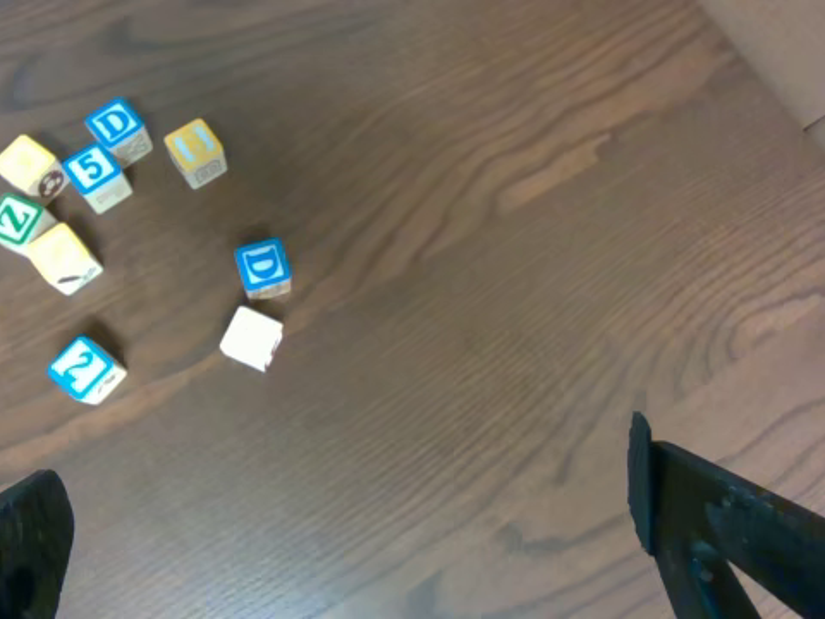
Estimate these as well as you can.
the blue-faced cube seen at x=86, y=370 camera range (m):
0.343
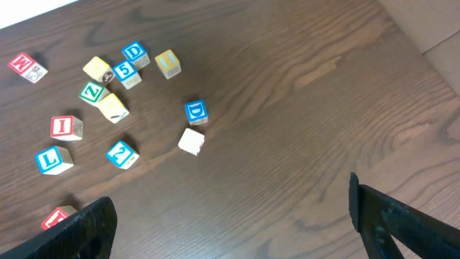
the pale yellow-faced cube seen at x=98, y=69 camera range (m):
0.377
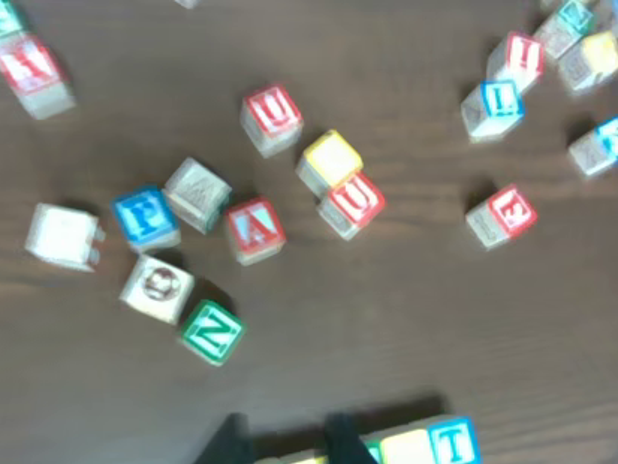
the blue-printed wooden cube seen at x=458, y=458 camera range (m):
0.300
